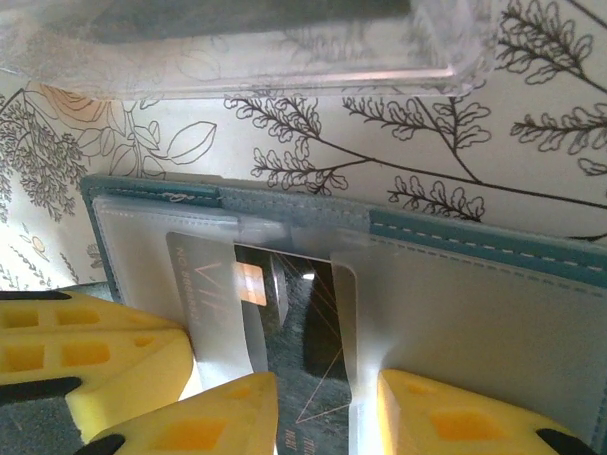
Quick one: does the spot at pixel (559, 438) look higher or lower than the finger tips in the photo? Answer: Lower
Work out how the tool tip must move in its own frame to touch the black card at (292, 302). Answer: Left by 0.008 m, up by 0.020 m, forward by 0.007 m
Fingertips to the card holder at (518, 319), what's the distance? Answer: 0.046 m
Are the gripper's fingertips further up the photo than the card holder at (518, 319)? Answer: No
